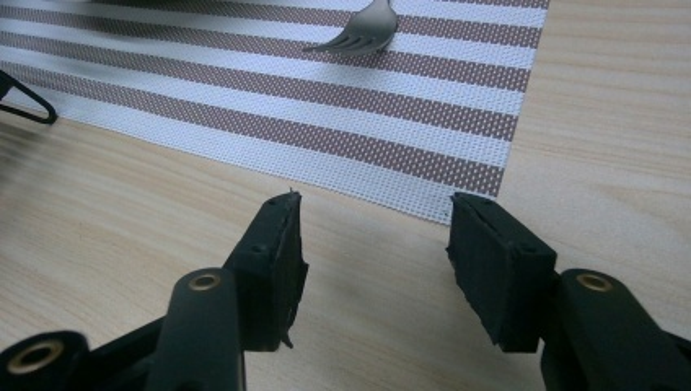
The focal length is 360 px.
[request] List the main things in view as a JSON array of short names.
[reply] ["fork", "striped placemat", "wooden table", "black gripper fingers", "black looped object at the left edge"]
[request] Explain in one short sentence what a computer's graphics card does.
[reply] A graphics card renders the images that a computer shows on its screen.
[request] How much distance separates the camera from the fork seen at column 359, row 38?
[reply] The depth is 15.8 cm.
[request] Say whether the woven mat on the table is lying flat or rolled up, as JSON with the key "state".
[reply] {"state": "flat"}
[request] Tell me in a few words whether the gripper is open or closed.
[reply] It is open
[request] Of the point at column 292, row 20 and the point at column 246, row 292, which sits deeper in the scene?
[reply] The point at column 292, row 20.
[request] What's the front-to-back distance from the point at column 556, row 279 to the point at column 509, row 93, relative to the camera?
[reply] It's 6.9 cm deeper.
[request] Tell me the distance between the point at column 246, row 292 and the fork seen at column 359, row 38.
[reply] It comes to 12.9 cm.
